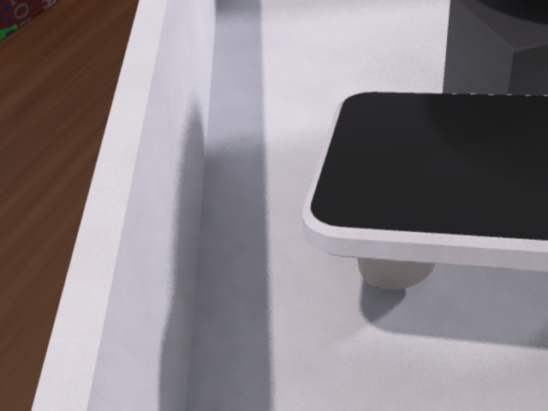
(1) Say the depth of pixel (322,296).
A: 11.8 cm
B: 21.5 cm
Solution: B
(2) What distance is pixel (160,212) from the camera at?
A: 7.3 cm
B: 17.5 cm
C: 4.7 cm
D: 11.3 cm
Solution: B
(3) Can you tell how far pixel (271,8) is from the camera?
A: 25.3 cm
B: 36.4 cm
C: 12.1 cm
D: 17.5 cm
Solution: B
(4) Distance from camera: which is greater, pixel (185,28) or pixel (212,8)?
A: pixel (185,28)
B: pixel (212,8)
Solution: B
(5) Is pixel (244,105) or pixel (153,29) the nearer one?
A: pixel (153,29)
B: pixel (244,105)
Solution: A
